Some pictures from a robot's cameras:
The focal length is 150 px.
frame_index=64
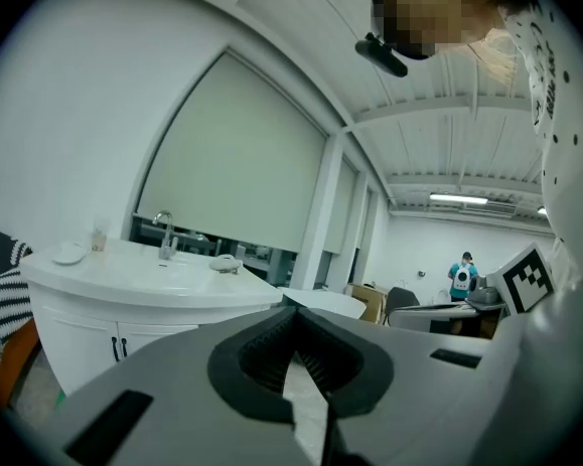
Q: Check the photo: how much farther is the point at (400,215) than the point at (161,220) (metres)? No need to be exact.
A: around 3.0 m
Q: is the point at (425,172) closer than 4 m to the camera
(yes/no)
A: yes
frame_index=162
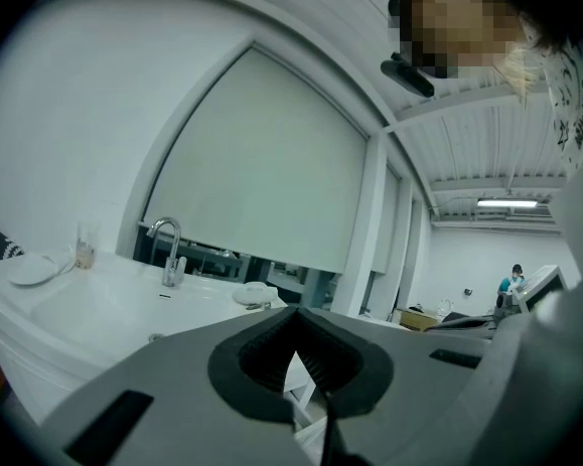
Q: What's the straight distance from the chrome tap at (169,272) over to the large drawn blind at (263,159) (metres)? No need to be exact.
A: around 0.8 m
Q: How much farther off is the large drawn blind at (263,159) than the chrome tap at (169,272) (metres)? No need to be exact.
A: around 0.4 m
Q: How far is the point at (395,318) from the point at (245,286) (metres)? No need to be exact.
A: around 1.9 m
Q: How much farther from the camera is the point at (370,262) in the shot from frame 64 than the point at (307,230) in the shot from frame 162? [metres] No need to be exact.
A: 2.0 m
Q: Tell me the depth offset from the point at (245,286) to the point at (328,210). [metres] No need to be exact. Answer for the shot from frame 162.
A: around 0.6 m
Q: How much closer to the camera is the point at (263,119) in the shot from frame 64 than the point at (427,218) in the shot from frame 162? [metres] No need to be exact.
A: 1.5 m
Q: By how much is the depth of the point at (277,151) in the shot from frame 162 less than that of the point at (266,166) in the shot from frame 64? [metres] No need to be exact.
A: 0.3 m
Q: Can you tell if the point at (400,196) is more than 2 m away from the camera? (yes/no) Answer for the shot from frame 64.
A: yes
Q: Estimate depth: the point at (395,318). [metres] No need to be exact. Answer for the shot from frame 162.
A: around 1.5 m
